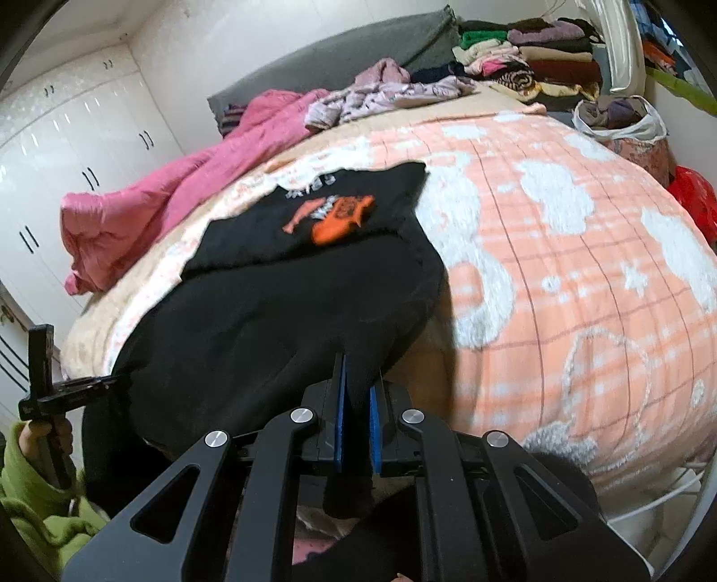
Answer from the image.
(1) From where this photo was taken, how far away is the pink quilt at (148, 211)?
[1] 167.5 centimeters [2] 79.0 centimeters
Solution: [2]
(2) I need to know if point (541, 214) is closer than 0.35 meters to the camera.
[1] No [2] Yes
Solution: [2]
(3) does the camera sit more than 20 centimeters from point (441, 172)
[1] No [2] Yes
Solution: [2]
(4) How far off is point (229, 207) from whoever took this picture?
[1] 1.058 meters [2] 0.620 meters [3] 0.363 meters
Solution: [2]
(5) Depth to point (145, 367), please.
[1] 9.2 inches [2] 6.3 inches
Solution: [1]
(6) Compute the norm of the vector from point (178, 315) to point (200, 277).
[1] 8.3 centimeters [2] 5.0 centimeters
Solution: [1]
